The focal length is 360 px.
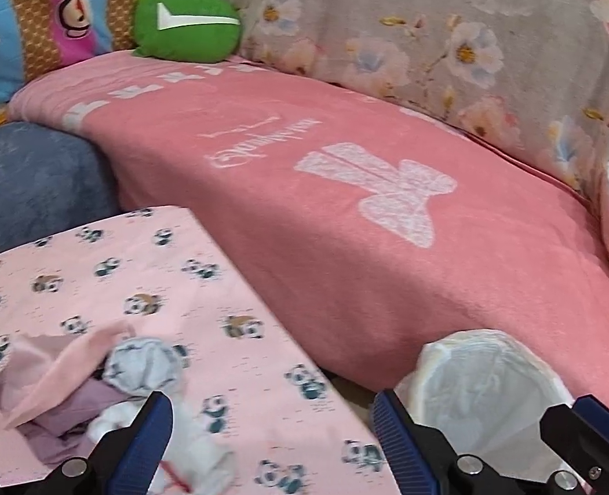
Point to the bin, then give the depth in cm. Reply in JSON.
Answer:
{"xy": [480, 379], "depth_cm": 38.1}

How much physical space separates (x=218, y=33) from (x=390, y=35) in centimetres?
51.1

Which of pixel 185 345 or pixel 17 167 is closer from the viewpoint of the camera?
pixel 185 345

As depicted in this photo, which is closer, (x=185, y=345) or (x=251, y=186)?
(x=185, y=345)

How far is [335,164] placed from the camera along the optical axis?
519mm

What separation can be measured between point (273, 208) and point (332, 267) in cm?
10.0

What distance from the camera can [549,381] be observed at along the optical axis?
0.325 meters

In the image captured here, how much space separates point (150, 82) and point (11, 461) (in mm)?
783

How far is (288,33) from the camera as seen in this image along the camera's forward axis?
930 millimetres

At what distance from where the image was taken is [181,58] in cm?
92.9

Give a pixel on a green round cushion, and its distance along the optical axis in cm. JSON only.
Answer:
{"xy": [184, 23], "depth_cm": 88.5}

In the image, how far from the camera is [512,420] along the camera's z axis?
1.186ft

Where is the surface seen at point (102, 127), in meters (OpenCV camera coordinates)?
(-0.350, -0.229, 0.539)

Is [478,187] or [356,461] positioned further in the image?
[478,187]

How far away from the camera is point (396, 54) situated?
0.835m

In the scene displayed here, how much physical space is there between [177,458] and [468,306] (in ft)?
1.077

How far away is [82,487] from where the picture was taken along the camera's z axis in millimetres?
54

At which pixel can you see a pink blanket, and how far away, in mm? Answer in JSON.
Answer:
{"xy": [382, 211], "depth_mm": 437}

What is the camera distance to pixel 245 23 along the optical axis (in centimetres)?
97.0

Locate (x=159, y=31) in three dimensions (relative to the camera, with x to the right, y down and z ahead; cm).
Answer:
(-40.9, -67.3, 87.2)
